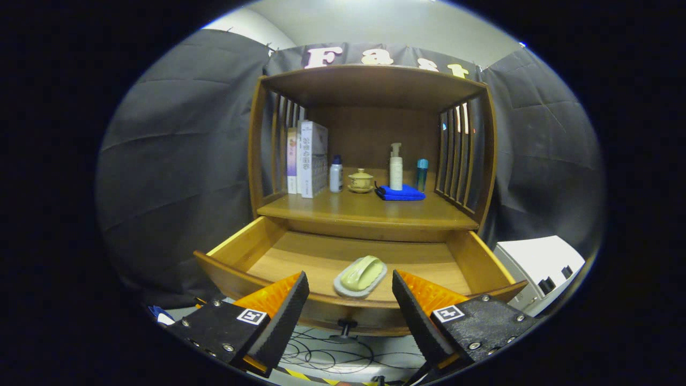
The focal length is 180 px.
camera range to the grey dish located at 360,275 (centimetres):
29.8
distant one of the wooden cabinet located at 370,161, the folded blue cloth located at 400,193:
wooden cabinet
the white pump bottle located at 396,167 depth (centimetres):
56.7
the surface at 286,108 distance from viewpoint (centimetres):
45.7
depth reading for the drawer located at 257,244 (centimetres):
36.6
